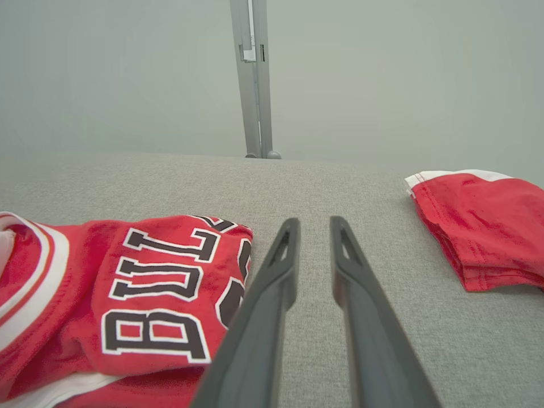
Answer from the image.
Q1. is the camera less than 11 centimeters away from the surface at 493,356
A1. No.

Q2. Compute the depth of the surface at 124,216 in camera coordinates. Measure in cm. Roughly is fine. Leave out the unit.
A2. 32

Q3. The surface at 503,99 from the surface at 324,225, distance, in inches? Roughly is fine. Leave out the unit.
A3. 24

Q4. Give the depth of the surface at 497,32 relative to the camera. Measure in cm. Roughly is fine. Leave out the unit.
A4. 49

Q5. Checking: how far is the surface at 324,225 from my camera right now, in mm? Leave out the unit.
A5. 291

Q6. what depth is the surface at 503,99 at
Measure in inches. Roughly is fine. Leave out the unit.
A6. 22

